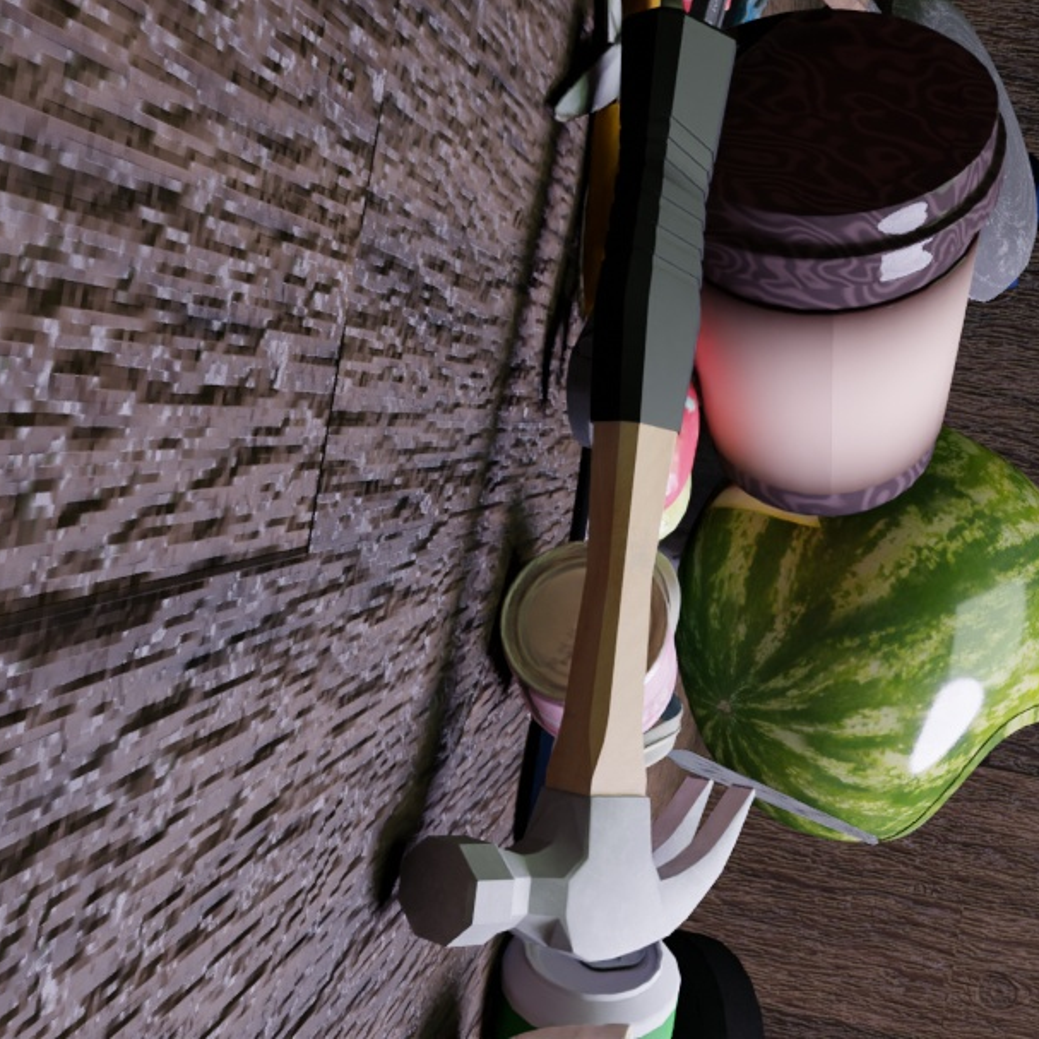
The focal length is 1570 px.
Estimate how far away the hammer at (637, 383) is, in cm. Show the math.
Edges: (727, 33), (487, 941)
Actual size across the view ≈ 33.1 cm
Size in the image = √((727 - 487)² + (941 - 33)²) = 939 px
Distance = focal length × actual size / size in the image = 1570 × 33.1 / 939 = 55.3 cm
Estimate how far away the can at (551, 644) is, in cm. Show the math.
Edges: (555, 547), (555, 737)
Actual size across the view ≈ 7.6 cm
Size in the image = 737 - 547 = 190 px
Distance = focal length × actual size / size in the image = 1570 × 7.6 / 190 = 62.8 cm
